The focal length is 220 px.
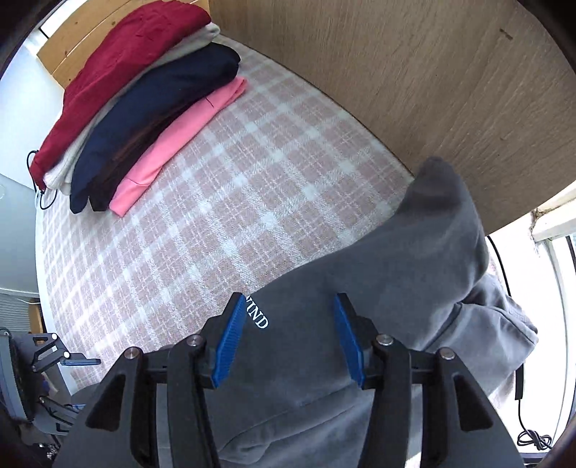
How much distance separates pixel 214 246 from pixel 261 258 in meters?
0.037

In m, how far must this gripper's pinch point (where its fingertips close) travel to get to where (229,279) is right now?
0.045

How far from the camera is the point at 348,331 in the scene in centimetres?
8.7

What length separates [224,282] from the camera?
0.145 metres

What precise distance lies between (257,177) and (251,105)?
0.277 ft

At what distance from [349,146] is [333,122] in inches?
1.08

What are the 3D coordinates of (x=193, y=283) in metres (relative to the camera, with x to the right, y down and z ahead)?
(-0.070, 0.033, 0.147)

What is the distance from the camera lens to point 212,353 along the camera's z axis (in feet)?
0.230

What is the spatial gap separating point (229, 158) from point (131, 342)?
0.184 meters

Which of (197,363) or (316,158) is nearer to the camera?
(197,363)

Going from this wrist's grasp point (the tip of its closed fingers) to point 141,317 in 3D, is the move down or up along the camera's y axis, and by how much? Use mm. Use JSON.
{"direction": "down", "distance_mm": 30}

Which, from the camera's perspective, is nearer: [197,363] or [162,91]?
[197,363]

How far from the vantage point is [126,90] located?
0.436 ft

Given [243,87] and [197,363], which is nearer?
[197,363]

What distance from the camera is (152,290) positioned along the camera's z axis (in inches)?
5.93

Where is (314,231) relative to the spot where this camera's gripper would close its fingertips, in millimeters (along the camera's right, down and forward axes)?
(16, -41, 18)

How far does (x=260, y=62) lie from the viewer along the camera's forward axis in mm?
207

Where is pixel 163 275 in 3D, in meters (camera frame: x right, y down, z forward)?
(-0.099, 0.030, 0.152)

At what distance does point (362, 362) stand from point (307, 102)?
0.654ft

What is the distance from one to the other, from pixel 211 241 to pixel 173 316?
65 millimetres

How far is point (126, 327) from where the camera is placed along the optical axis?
0.146m

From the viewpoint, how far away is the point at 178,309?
144mm

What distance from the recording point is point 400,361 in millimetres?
61

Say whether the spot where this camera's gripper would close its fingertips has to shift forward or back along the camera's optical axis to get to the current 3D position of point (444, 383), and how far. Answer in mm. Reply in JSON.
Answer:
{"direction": "back", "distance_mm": 82}

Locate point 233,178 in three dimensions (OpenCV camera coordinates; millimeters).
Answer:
(-43, -46, 164)
